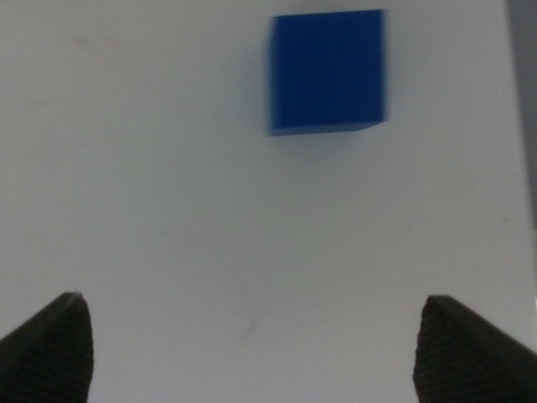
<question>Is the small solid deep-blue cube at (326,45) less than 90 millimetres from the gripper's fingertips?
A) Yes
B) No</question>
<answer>B)</answer>
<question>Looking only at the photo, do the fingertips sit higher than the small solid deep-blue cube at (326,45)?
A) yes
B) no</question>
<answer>B)</answer>
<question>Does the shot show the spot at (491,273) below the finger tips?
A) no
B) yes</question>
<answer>A)</answer>
